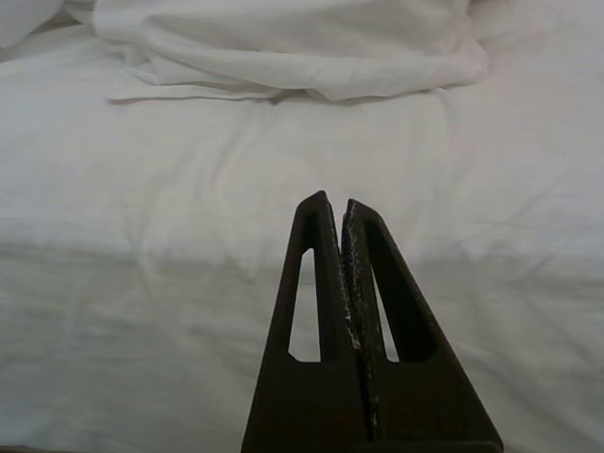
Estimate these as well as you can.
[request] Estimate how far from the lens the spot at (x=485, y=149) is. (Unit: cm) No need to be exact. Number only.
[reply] 29
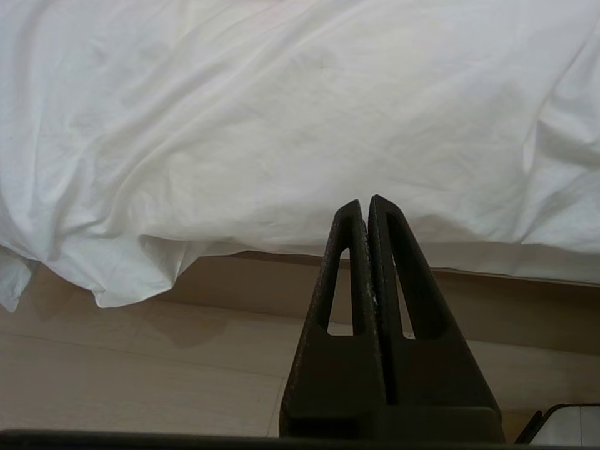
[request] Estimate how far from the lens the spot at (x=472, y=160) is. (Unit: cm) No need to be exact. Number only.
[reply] 33
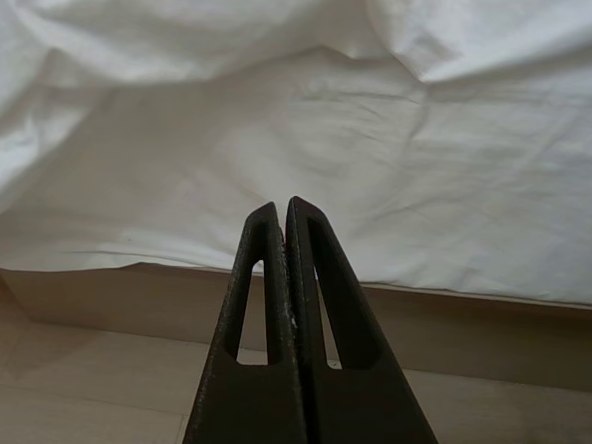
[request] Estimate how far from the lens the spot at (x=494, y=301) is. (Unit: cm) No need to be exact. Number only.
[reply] 60
